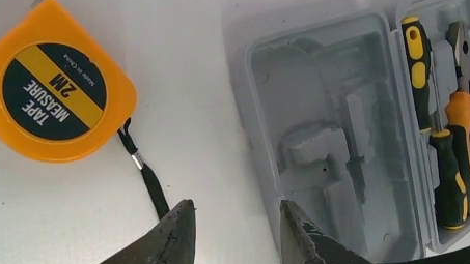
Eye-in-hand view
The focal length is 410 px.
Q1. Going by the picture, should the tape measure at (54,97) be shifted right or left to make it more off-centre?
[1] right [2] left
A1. 2

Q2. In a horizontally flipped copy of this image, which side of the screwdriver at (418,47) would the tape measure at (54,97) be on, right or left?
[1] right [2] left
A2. 1

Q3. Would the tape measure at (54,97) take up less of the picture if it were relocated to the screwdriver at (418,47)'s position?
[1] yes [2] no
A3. 1

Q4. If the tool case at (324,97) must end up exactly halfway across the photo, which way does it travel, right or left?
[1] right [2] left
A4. 2

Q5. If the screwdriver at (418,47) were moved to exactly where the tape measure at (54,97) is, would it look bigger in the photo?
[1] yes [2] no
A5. 1

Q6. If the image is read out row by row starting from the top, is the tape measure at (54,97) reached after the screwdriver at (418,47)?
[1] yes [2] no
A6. 1

